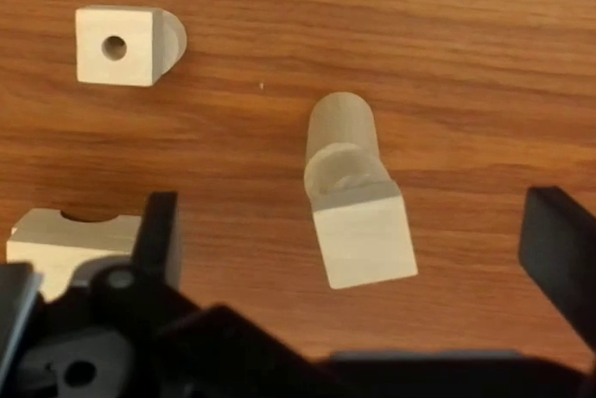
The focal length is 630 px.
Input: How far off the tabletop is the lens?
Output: approx. 308 millimetres
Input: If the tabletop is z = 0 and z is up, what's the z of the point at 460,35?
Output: approx. 0 millimetres
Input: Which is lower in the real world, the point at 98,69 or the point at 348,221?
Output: the point at 98,69
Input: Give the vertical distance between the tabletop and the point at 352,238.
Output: approx. 108 millimetres
